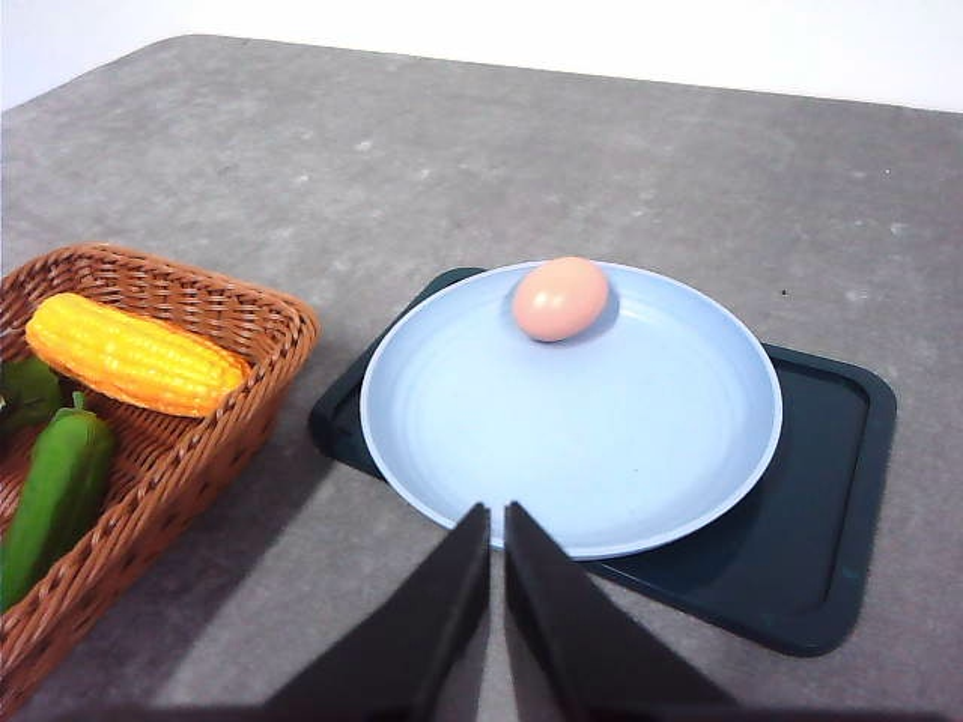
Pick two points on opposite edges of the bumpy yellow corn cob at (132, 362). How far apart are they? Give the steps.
Real span ~ 4.3 cm
Opposite edges: (121, 398), (148, 317)
Span in pixels = sqrt((148 - 121)**2 + (398 - 317)**2) = 85 px
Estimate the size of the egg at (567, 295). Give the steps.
Real span ~ 5.4 cm
Opposite edges: (516, 321), (603, 277)
Span in pixels = sqrt((603 - 516)**2 + (321 - 277)**2) = 97 px
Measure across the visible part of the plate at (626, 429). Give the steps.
Real span ~ 19.2 cm
Opposite edges: (360, 406), (781, 415)
Span in pixels = sqrt((781 - 360)**2 + (415 - 406)**2) = 421 px
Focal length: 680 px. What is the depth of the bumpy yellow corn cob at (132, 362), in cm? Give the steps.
Depth = focal length * real span / span in pixels = 680 * 4.3 / 85 = 34.4 cm
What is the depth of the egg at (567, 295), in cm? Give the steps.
Depth = focal length * real span / span in pixels = 680 * 5.4 / 97 = 37.9 cm
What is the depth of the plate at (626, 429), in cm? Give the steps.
Depth = focal length * real span / span in pixels = 680 * 19.2 / 421 = 31.0 cm
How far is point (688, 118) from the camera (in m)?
0.593
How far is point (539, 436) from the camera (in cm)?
33.4
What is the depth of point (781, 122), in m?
0.576
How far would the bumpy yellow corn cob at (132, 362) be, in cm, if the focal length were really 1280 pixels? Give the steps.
Depth = focal length * real span / span in pixels = 1280 * 4.3 / 85 = 64.8 cm
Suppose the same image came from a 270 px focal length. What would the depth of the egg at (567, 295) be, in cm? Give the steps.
Depth = focal length * real span / span in pixels = 270 * 5.4 / 97 = 15.0 cm
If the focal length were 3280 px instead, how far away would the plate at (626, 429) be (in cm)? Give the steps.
Depth = focal length * real span / span in pixels = 3280 * 19.2 / 421 = 149.6 cm
